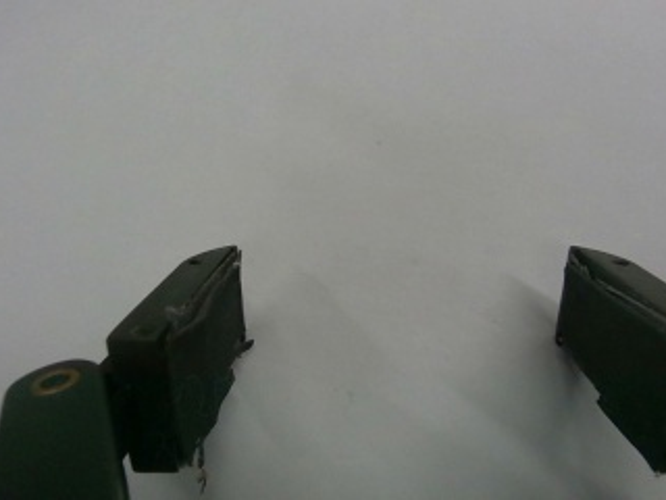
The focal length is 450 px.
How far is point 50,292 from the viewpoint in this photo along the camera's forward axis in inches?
4.59

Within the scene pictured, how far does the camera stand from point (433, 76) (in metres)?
0.15

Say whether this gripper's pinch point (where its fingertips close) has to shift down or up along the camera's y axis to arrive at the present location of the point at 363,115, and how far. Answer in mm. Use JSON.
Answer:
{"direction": "up", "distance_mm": 48}

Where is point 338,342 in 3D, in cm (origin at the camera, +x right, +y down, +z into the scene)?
(0.1, 2.2, 10.7)

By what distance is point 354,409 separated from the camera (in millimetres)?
100

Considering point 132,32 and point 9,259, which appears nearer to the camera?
point 9,259

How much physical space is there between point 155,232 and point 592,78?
0.480 feet

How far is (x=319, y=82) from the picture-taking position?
14.8 cm

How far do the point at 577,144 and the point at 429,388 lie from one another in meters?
0.09

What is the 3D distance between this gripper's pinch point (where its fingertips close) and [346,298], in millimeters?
14

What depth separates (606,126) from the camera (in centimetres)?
13.6

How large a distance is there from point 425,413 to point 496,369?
2.0 cm

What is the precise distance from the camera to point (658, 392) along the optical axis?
2.48 inches

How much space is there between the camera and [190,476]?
9.5 centimetres

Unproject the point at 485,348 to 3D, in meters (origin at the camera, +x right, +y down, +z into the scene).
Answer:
(0.036, 0.023, 0.105)

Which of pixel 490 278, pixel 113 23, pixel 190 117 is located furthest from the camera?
pixel 113 23

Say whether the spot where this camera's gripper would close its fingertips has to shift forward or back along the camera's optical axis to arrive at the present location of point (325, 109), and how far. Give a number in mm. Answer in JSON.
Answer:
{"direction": "forward", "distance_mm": 31}

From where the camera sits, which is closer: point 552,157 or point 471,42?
point 552,157

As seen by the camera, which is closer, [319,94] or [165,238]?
[165,238]

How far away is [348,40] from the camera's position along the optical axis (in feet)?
0.52

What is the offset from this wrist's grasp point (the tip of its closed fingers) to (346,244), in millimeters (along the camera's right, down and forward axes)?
(-13, -8, 7)

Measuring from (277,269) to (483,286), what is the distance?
0.172 ft

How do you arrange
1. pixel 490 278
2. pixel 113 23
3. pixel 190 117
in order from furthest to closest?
pixel 113 23
pixel 190 117
pixel 490 278

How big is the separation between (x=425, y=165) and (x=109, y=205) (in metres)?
0.09

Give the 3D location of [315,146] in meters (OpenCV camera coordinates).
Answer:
(-0.005, -0.031, 0.135)

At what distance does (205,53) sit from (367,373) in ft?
0.40

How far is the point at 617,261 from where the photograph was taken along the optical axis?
0.08 meters
